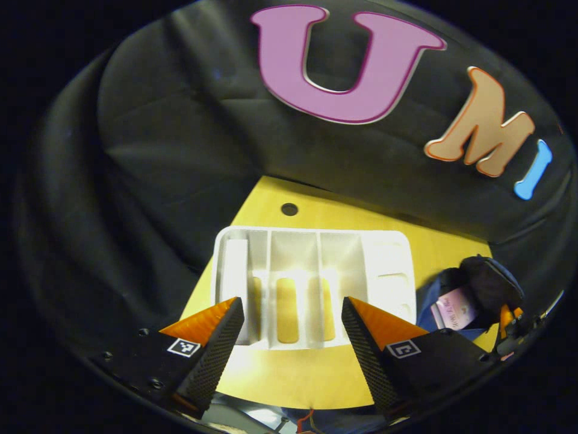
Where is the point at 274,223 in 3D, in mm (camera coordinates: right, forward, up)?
(-40, 516, -21)

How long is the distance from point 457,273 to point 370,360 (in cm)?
56.6

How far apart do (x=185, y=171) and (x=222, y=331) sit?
48.3 cm

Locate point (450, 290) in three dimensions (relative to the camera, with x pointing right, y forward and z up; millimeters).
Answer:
(447, 357, -228)

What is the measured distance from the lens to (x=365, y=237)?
309 millimetres

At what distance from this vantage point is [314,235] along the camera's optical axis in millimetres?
302

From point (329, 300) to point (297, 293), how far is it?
0.236 feet

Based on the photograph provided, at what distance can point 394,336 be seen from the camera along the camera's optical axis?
7.6 centimetres

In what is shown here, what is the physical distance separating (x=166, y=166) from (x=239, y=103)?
0.25m

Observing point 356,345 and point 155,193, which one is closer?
point 356,345

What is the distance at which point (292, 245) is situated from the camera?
1.048ft

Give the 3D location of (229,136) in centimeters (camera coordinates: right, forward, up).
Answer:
(-15.7, 44.4, 23.6)

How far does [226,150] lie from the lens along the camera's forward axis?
1.571 feet

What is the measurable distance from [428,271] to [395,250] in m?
0.30

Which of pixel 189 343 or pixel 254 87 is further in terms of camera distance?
pixel 254 87

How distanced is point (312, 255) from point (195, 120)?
0.42m

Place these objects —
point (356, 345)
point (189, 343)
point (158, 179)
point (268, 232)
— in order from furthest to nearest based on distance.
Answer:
point (158, 179), point (268, 232), point (356, 345), point (189, 343)

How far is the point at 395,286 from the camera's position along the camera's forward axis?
0.27 m

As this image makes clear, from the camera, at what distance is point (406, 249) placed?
0.30 m

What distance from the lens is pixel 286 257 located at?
349 millimetres

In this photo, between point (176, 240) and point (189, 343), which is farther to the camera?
point (176, 240)

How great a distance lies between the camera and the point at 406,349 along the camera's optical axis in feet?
0.18

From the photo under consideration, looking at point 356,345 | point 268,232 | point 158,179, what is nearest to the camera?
point 356,345
